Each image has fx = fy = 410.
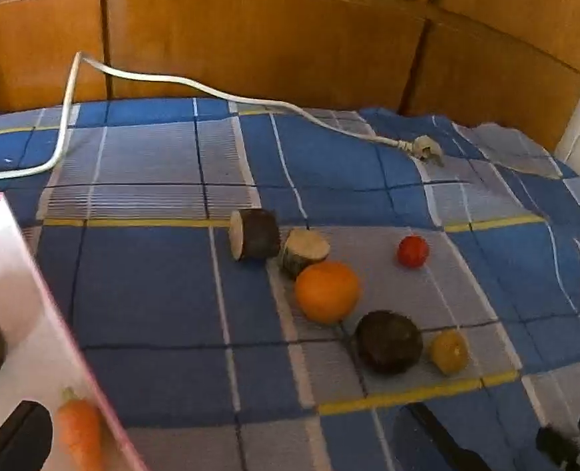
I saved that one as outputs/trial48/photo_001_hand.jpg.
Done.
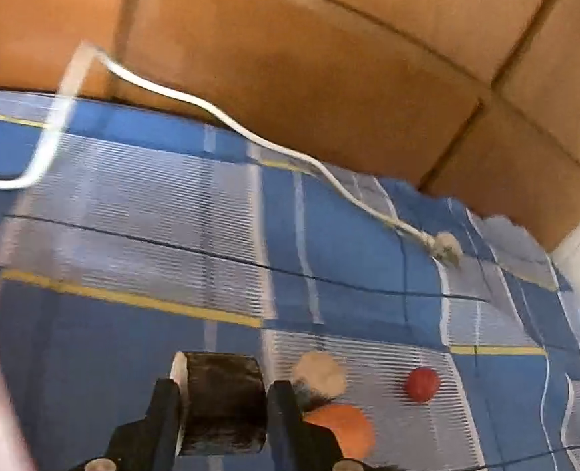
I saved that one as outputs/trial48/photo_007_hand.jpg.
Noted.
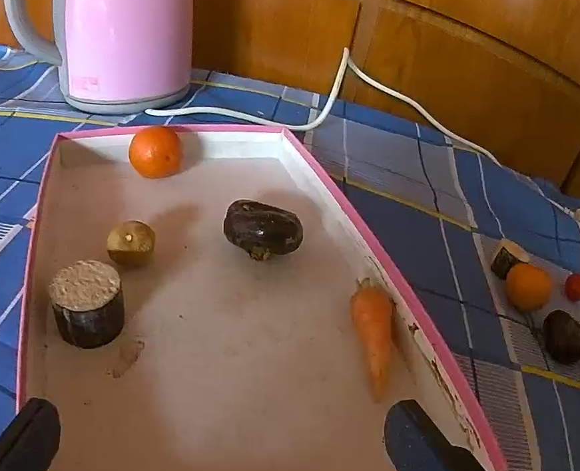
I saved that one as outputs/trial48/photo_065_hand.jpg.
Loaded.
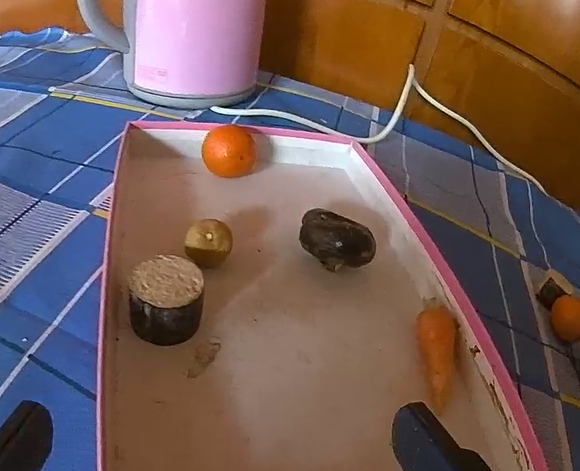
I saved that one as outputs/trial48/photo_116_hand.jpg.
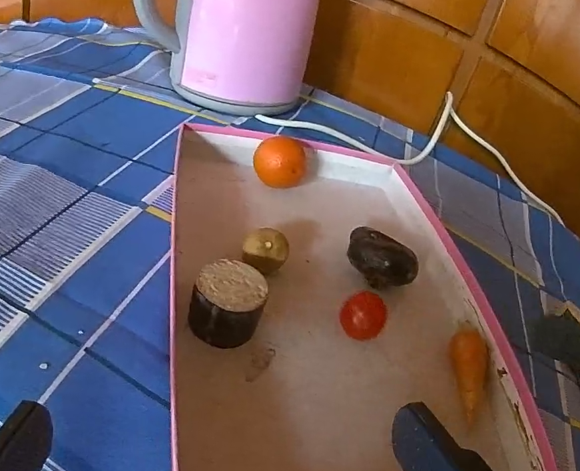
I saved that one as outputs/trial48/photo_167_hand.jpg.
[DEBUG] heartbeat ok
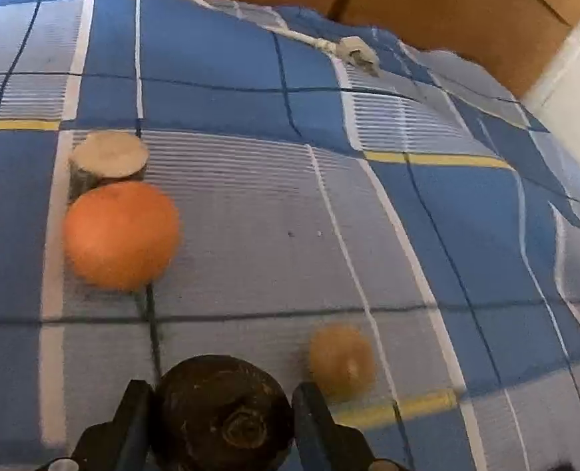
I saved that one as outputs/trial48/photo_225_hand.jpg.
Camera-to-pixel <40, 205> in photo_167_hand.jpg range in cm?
23.0 cm
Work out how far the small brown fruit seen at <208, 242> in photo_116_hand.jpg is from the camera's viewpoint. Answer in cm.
21.1 cm
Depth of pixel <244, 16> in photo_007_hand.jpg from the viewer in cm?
33.7 cm
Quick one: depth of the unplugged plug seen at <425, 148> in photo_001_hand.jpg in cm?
44.1 cm
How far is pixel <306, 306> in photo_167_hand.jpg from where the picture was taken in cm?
22.6 cm
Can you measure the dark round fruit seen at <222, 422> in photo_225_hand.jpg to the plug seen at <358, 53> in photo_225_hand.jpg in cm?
30.8 cm
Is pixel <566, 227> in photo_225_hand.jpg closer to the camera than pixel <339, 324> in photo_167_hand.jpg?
No
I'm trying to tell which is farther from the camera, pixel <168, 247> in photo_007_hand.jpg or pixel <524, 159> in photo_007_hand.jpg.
Pixel <524, 159> in photo_007_hand.jpg
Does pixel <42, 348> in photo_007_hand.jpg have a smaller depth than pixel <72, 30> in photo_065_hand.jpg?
Yes
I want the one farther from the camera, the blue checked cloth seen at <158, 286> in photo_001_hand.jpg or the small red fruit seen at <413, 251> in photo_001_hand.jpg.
The small red fruit
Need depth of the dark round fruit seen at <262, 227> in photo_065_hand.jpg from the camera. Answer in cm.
22.6 cm
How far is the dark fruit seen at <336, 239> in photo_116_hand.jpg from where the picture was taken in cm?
22.8 cm
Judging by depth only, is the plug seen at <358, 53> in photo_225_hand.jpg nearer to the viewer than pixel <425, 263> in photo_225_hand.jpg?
No
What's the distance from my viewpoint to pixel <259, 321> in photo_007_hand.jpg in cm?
26.0 cm
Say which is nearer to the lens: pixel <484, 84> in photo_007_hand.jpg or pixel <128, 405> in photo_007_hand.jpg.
Pixel <128, 405> in photo_007_hand.jpg
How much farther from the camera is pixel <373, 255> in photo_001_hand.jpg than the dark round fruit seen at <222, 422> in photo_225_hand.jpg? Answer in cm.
23.0 cm
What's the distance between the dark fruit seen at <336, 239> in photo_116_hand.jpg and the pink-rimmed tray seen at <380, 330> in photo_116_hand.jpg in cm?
5.6 cm
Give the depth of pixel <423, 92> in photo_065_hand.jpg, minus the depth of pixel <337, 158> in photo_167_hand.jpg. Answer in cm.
18.4 cm
